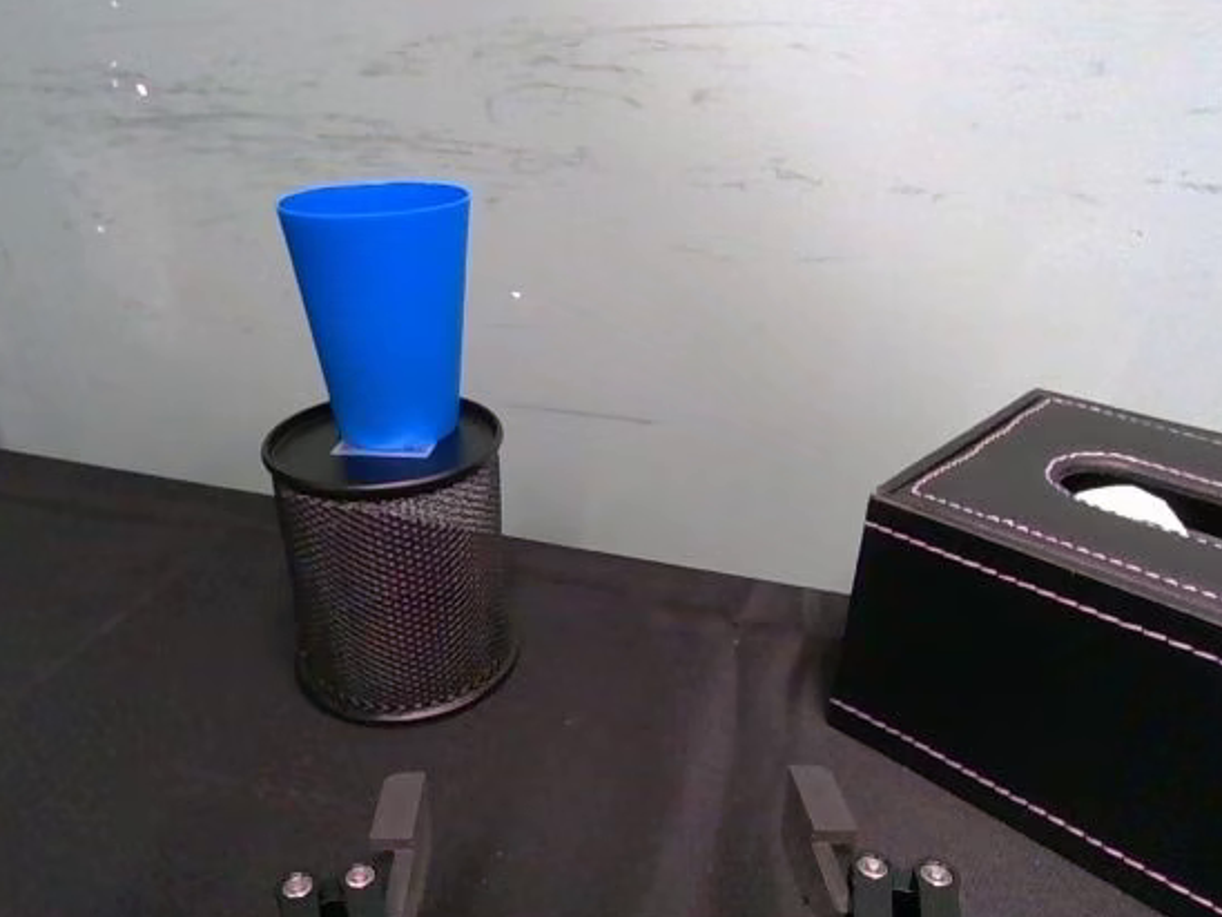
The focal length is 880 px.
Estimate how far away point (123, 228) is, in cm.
77.6
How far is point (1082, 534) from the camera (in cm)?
24.9
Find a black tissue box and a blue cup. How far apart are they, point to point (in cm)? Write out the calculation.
Black tissue box: pixel (1051, 650), depth ≈ 24.5 cm
Blue cup: pixel (377, 248), depth ≈ 26.6 cm
Gap across the image ≈ 22.7 cm
Depth gap = 26.6 − 24.5 = 2.1 cm
Total distance = √(gap across the image² + depth gap²) = √(22.7² + 2.1²) = 22.8 cm
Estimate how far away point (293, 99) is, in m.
0.655
